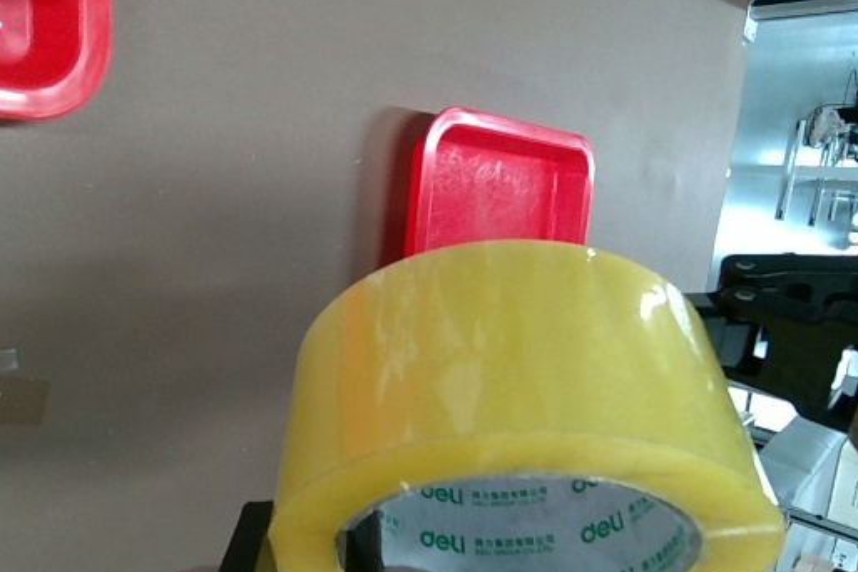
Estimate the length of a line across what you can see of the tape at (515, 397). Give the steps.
Real size ≈ 9.0 cm
Edge pixels: (293, 409), (755, 458)
Apparent size = √((755 − 293)² + (458 − 409)²) = 465 px
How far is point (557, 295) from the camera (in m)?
0.125
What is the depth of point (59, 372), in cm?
33.4
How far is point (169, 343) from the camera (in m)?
0.377
